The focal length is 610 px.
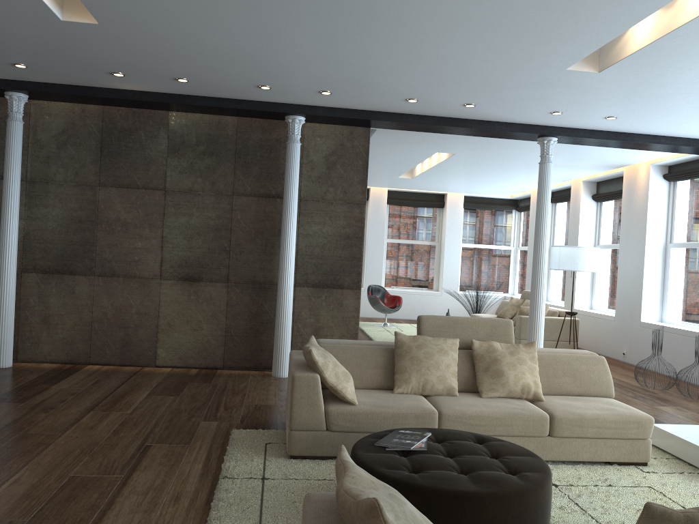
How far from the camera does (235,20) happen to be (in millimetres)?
4270

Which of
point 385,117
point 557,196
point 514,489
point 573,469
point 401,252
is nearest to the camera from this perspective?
point 514,489

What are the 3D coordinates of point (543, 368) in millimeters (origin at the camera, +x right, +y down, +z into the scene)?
(1532, 843, 4776)

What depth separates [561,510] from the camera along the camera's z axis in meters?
3.41

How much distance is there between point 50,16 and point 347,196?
11.7 ft

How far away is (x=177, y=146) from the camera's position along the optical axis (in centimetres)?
684

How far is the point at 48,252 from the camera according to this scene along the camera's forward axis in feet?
22.0

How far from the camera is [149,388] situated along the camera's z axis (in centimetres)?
582

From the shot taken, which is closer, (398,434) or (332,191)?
(398,434)

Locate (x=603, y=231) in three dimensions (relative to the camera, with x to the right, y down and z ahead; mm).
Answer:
(4547, -545, 10854)

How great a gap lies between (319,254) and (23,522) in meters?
4.50

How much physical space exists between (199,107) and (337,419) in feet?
13.2

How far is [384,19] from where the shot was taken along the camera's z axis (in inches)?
162

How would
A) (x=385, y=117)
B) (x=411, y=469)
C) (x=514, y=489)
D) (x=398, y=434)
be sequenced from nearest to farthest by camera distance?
(x=514, y=489)
(x=411, y=469)
(x=398, y=434)
(x=385, y=117)

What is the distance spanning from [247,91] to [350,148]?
1.44 meters

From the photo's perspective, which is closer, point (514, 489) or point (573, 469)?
point (514, 489)

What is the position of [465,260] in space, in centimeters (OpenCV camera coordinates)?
(278, -2, 1456)

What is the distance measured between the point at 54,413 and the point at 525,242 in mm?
11581

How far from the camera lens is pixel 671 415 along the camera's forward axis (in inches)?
235

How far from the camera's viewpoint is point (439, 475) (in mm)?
2865

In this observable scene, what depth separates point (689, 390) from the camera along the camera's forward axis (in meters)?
7.32

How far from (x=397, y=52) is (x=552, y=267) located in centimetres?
547

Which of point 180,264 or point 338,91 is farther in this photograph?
point 180,264
